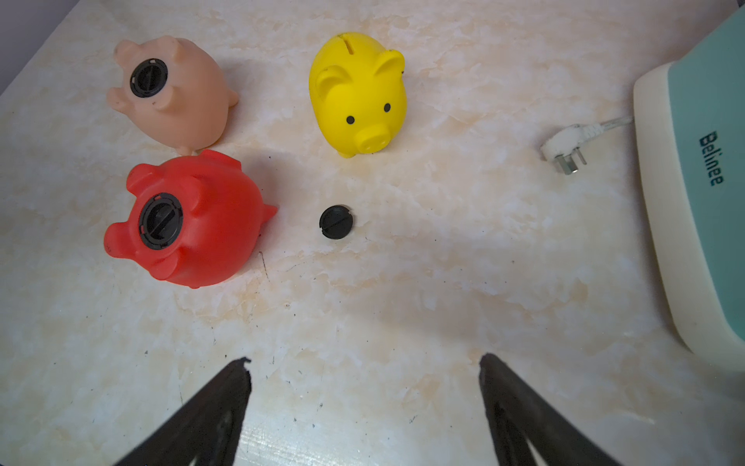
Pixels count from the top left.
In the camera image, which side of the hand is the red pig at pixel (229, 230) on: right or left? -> left
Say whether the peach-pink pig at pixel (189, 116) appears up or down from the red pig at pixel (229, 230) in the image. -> up
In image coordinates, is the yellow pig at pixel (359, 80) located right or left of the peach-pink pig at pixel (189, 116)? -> right
